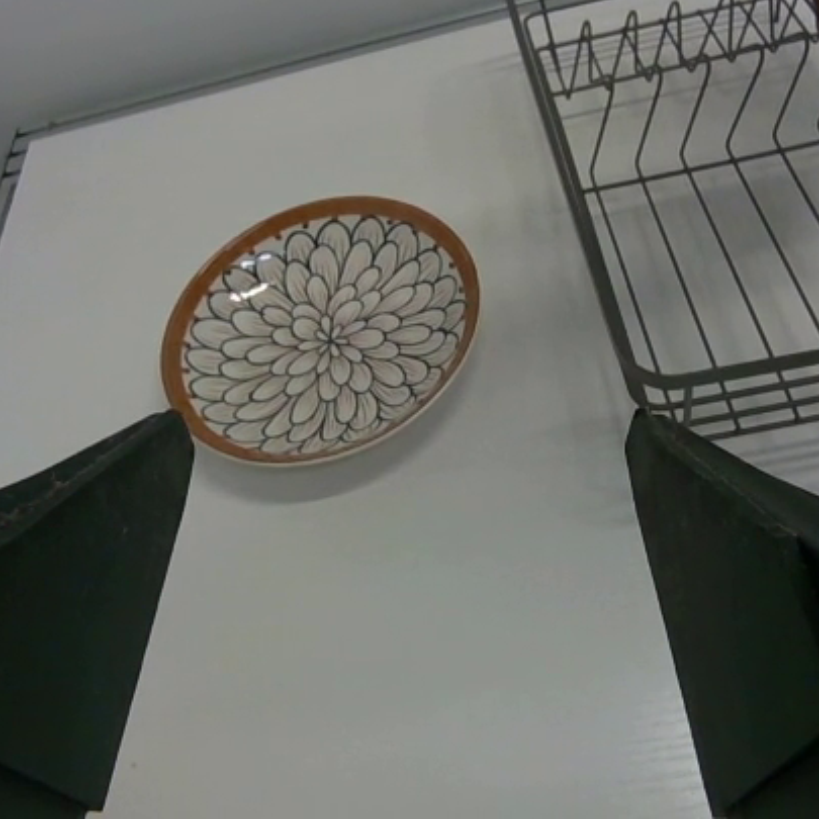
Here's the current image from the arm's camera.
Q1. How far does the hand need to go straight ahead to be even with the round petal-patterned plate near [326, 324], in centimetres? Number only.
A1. 26.1

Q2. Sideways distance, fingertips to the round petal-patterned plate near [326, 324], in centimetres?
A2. left by 6.6

